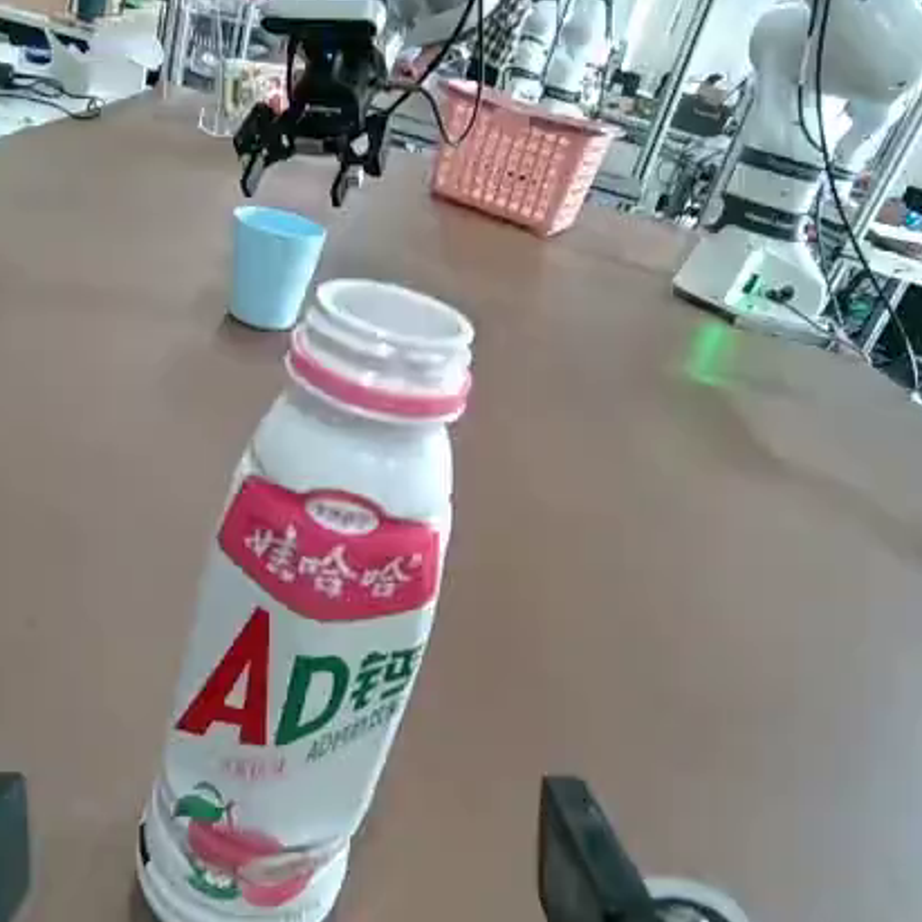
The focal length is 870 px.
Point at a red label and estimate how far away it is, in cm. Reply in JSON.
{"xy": [324, 550], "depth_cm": 19.0}
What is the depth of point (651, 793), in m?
0.37
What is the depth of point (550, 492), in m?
0.59
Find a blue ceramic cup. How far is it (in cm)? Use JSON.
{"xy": [274, 241], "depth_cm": 67.4}
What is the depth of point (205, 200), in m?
1.04
